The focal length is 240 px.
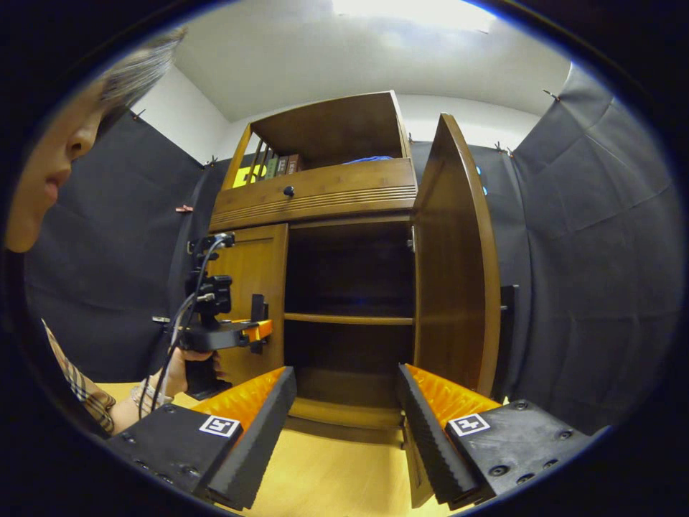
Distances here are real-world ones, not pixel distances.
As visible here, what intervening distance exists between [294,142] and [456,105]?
147.5 centimetres

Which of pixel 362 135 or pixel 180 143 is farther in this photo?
pixel 180 143

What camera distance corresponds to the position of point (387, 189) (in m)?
0.450

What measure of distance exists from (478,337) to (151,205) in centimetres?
130.9

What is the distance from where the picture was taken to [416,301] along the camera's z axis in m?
0.356

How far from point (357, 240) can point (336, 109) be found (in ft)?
1.857

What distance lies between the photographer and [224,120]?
1775mm

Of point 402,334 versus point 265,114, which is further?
point 265,114

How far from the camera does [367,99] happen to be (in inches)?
24.33

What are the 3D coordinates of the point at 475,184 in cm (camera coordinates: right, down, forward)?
(9.4, -6.1, 13.8)

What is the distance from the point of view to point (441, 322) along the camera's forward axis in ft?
0.734

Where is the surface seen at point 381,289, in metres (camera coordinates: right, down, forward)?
(0.123, 0.115, 0.750)

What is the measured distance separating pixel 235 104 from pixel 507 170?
243.7cm

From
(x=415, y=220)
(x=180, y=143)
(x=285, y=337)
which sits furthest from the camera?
(x=180, y=143)

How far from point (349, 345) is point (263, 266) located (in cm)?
44.3

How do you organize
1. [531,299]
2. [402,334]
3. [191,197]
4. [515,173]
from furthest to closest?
[191,197] > [515,173] > [531,299] > [402,334]

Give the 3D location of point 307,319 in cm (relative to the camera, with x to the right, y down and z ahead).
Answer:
(-7.4, 13.9, 44.1)

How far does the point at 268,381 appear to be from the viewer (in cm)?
11.7

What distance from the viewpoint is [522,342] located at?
2.476 ft

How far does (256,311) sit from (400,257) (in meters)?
0.512

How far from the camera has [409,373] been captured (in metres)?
0.129

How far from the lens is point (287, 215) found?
1.644 ft

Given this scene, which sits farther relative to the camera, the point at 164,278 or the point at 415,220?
the point at 164,278
